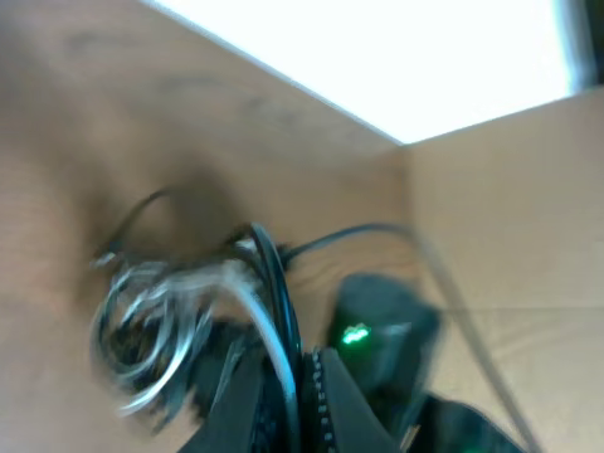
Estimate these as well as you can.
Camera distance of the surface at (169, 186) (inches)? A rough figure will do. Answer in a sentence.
Seen from the camera, the surface at (169, 186) lies at a depth of 18in.

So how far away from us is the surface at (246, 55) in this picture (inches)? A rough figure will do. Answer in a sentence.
The z-distance from the camera to the surface at (246, 55) is 24in.

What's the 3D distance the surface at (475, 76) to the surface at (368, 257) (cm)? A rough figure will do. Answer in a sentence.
The estimated distance from the surface at (368, 257) to the surface at (475, 76) is 38cm.

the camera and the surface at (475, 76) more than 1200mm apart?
No

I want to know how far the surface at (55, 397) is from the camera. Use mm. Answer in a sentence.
Relative to the camera, the surface at (55, 397) sits at a depth of 335mm.

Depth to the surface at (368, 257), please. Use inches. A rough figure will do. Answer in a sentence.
Seen from the camera, the surface at (368, 257) lies at a depth of 31in.

